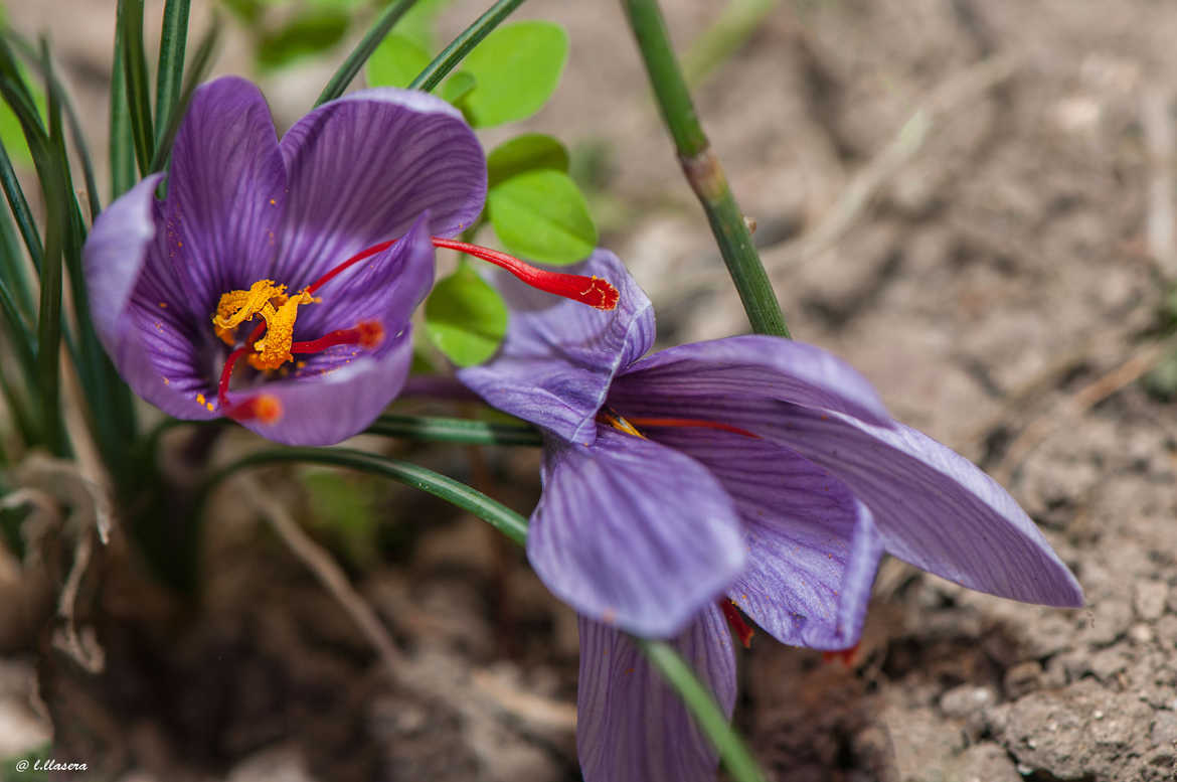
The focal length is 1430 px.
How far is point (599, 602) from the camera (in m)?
0.10
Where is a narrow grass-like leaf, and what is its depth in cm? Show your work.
Position in the image: (50, 289)
Edges: (50, 95), (50, 451)
Size in pixels = 451 − 95 = 356 px
Actual size ≈ 2.9 cm
Depth = focal length × actual size ÷ size in pixels = 1430 × 2.9 ÷ 356 = 11.6 cm
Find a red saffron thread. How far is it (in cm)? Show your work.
Position in the image: (691, 424)
Edges: (627, 418), (760, 436)
Size in pixels = √((760 − 627)² + (436 − 418)²) = 134 px
Actual size ≈ 1.1 cm
Depth = focal length × actual size ÷ size in pixels = 1430 × 1.1 ÷ 134 = 11.7 cm
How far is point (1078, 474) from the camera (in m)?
0.15
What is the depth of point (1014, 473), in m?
0.15
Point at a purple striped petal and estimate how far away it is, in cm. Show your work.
Position in the image: (907, 493)
Edges: (629, 395), (1080, 589)
Size in pixels = √((1080 − 629)² + (589 − 395)²) = 491 px
Actual size ≈ 3.9 cm
Depth = focal length × actual size ÷ size in pixels = 1430 × 3.9 ÷ 491 = 11.4 cm
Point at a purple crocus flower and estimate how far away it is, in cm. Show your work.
Position in the image: (282, 258)
Edges: (126, 378), (462, 120)
Size in pixels = √((462 − 126)² + (378 − 120)²) = 424 px
Actual size ≈ 3.5 cm
Depth = focal length × actual size ÷ size in pixels = 1430 × 3.5 ÷ 424 = 11.8 cm
